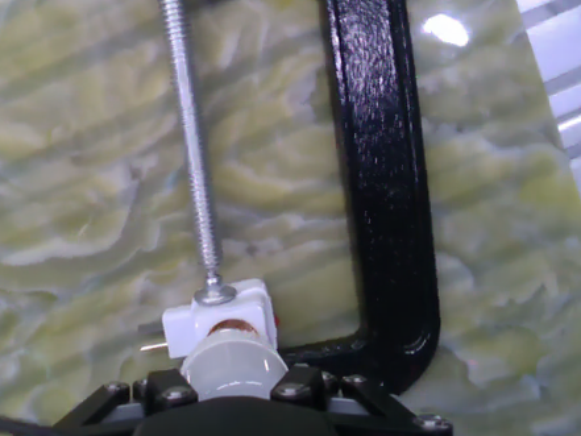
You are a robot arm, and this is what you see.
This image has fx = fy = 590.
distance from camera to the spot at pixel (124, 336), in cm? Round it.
It's roughly 35 cm from the lens.
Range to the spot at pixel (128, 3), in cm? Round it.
It's about 32 cm away.
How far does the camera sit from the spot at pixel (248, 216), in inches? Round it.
Approximately 14 in.
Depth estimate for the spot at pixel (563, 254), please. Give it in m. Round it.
Somewhere near 0.37 m.
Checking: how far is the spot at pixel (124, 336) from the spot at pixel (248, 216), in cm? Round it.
That's roughly 11 cm.
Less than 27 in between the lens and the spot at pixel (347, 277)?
Yes
